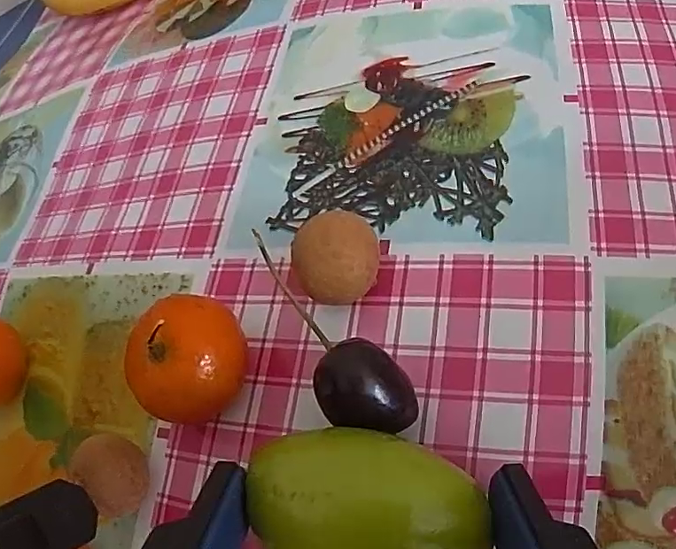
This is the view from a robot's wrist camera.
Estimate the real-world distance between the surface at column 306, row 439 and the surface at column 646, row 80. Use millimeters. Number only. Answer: 165
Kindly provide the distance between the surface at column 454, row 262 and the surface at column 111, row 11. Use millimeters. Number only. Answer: 341
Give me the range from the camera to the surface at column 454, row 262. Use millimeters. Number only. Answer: 157
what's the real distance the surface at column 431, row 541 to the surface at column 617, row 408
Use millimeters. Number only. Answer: 61
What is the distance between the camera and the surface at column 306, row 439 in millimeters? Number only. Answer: 117
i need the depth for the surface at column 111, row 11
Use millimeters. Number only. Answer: 348
